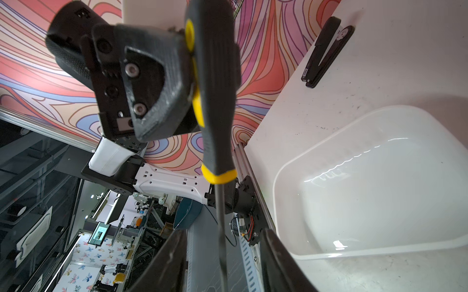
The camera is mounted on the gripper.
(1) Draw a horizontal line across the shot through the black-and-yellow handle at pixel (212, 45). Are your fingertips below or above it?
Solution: below
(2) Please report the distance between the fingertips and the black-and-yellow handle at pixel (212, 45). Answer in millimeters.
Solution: 92
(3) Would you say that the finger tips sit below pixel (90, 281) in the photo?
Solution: no
